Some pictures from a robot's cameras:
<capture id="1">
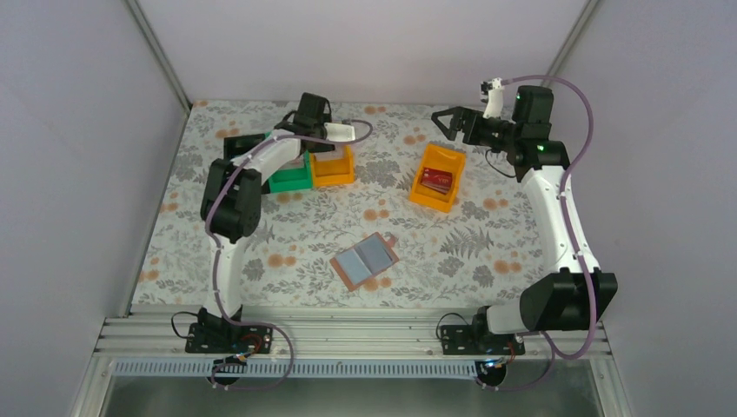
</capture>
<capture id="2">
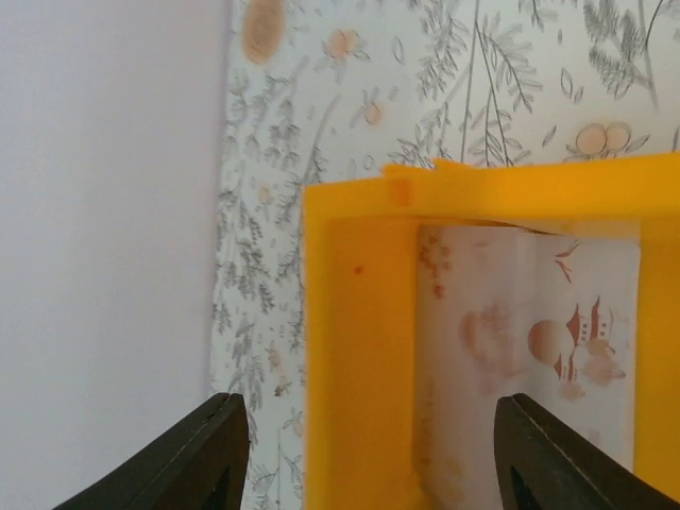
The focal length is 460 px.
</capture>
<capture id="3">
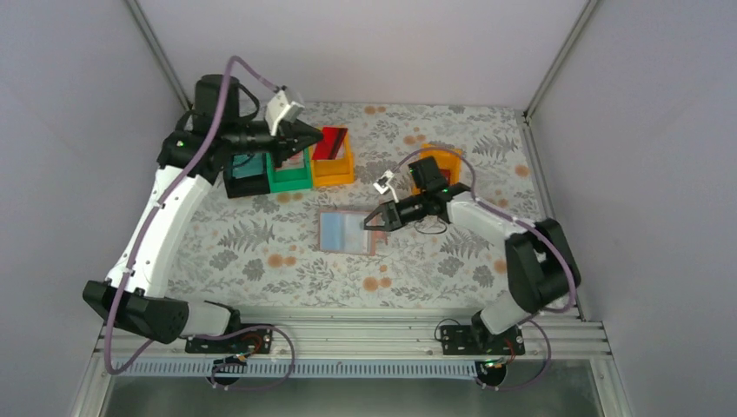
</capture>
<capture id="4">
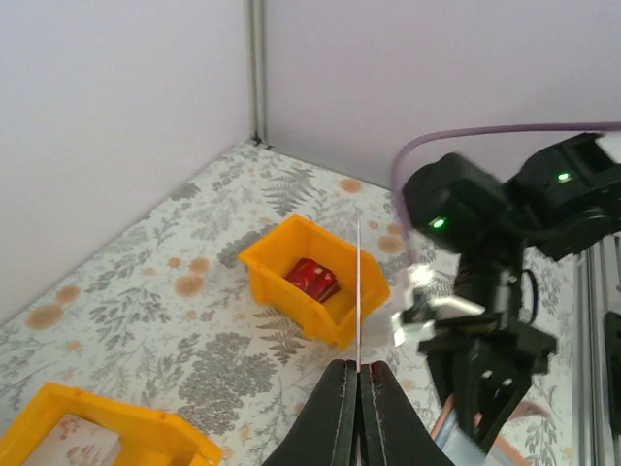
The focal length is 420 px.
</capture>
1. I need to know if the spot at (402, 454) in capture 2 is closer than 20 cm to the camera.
yes
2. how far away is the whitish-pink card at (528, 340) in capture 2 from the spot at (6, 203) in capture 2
24.3 cm
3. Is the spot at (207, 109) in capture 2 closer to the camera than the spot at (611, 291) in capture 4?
yes
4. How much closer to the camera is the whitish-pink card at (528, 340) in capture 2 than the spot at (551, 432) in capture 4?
35.8 cm
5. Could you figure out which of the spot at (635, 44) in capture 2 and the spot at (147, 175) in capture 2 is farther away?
the spot at (147, 175) in capture 2
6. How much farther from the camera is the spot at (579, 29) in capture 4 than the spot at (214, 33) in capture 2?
30.2 cm
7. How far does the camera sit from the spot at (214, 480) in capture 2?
8.2 cm
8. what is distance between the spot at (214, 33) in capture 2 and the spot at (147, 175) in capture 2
9.7 cm
